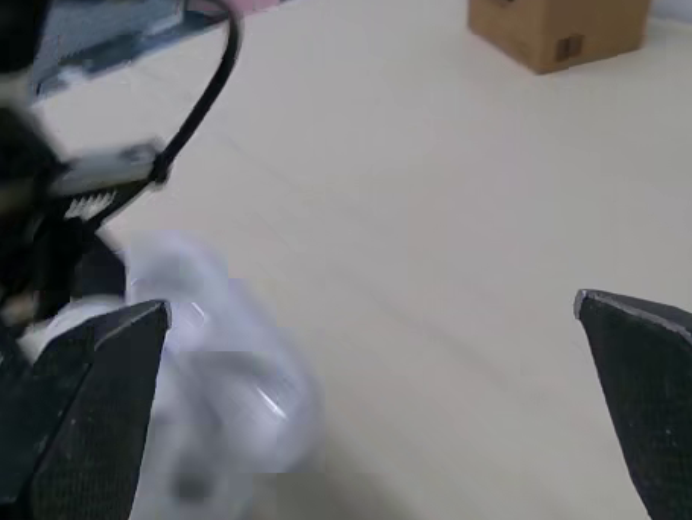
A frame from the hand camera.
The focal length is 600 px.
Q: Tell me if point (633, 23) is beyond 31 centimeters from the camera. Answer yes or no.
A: Yes
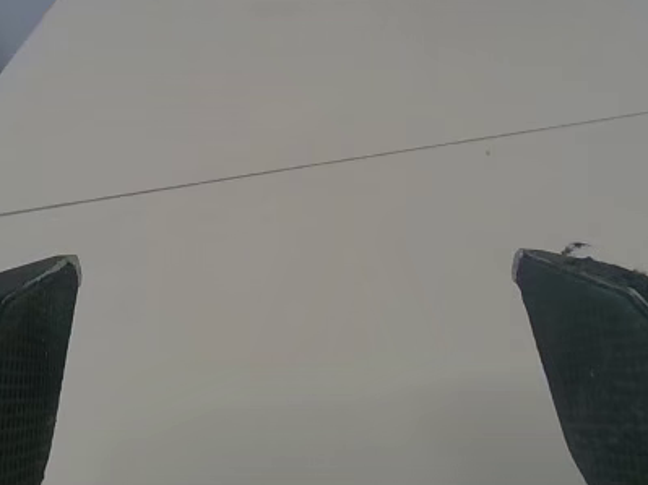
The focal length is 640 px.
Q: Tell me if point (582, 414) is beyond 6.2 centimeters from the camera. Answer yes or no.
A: Yes
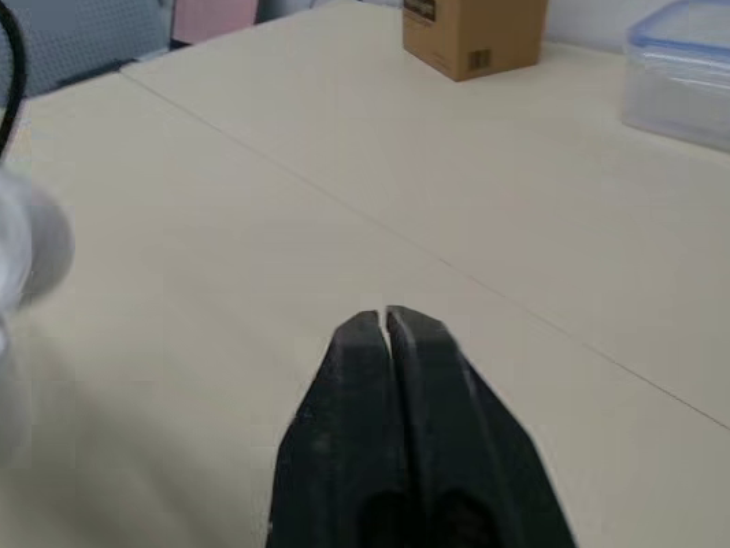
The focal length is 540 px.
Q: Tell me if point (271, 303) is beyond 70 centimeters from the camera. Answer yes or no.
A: No
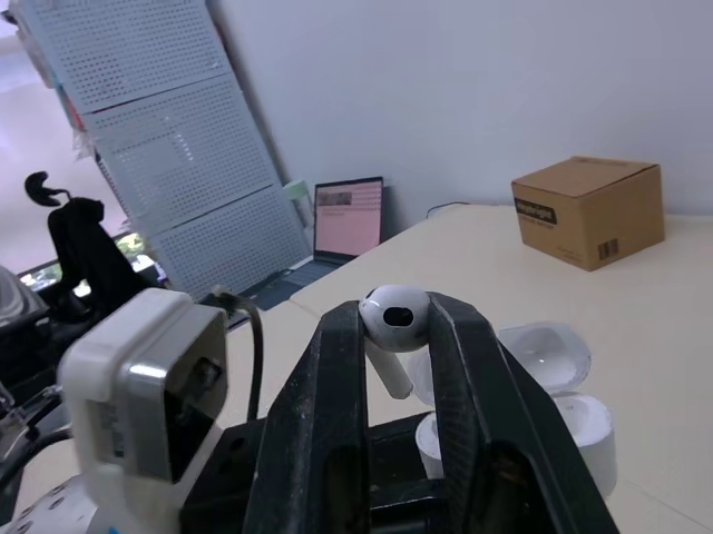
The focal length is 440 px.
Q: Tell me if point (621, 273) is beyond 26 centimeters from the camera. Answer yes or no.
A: Yes
